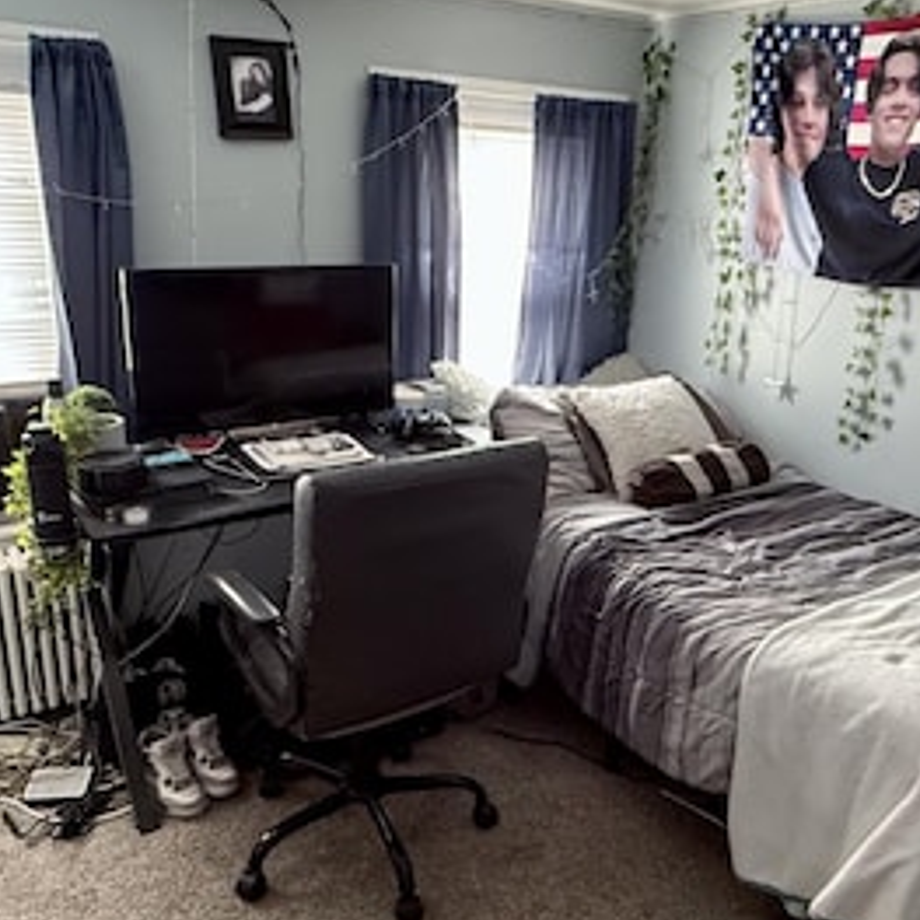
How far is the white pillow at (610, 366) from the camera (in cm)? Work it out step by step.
Endpoints: (578, 380), (647, 366)
Physical size ≈ 29.9 cm
Size in pixels = √((647 - 578)² + (380 - 366)²) = 70 px
Focal length ≈ 870 px
Depth = focal length · physical size / size in pixels = 870 · 29.9 / 70 = 371.6 cm
